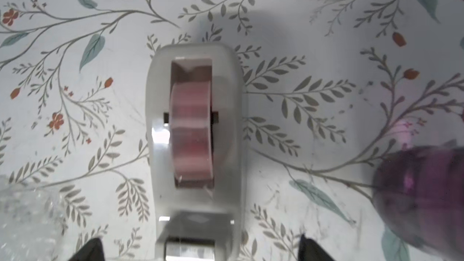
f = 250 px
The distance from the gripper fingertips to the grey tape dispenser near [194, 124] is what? about 2.1 in
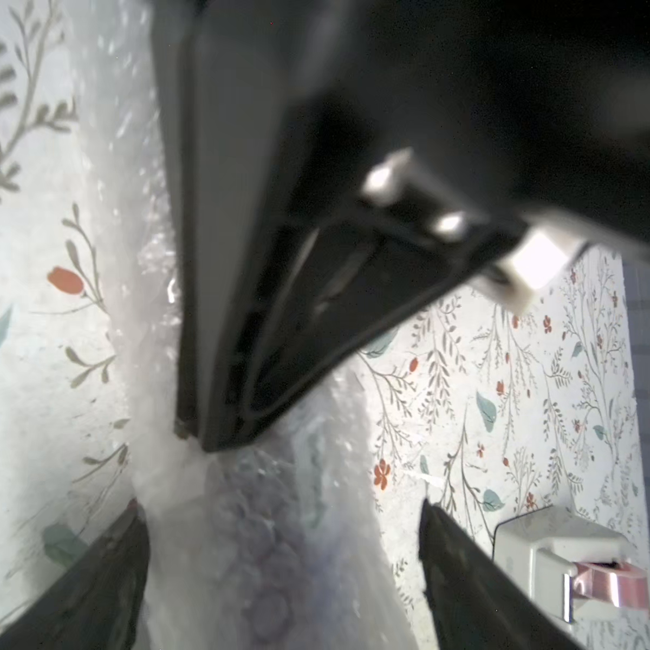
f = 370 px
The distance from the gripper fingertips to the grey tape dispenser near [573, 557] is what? about 11.1 in
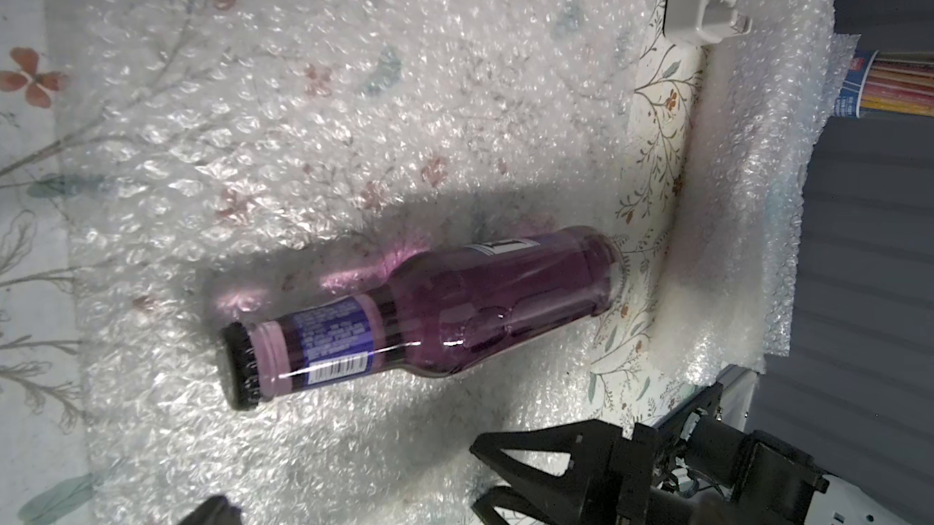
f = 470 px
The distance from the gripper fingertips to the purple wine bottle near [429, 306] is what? about 3.9 in
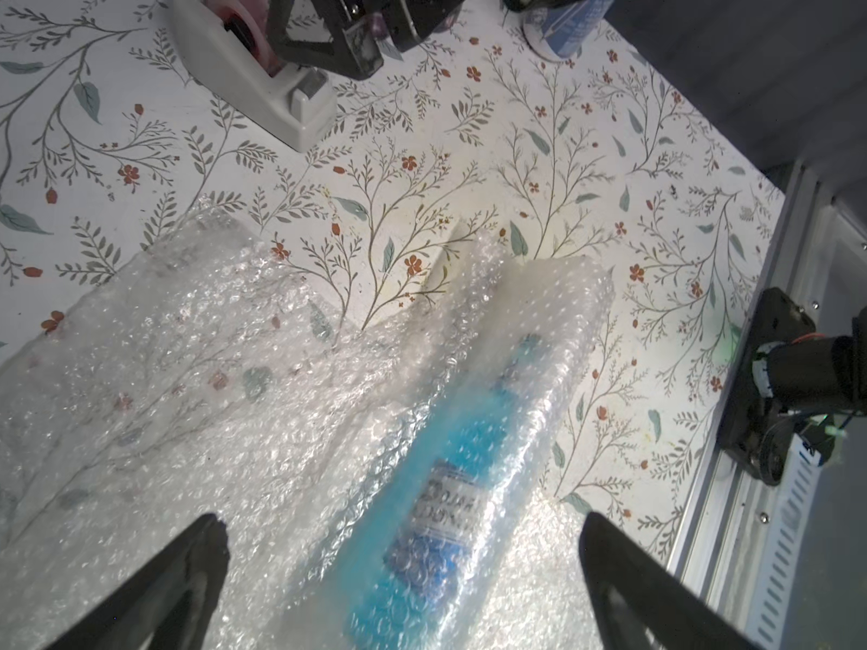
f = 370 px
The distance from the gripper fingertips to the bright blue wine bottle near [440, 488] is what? about 5.2 in
